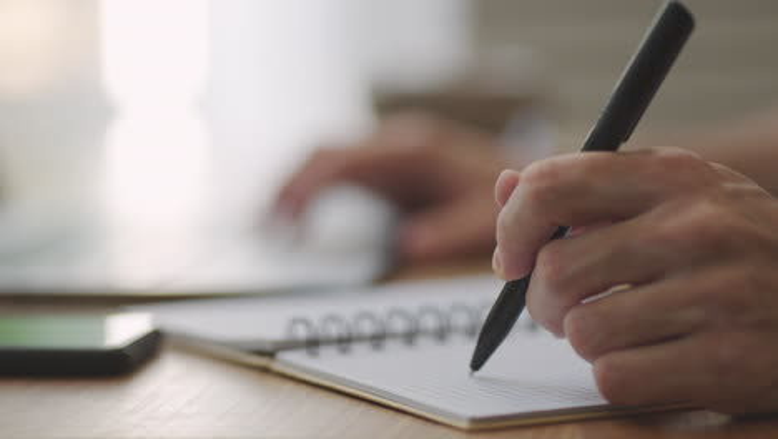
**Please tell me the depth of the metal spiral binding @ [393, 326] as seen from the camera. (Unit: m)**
The depth is 0.542 m.

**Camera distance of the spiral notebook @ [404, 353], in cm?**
50.5 cm.

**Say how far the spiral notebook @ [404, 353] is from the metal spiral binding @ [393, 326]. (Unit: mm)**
That's roughly 38 mm.

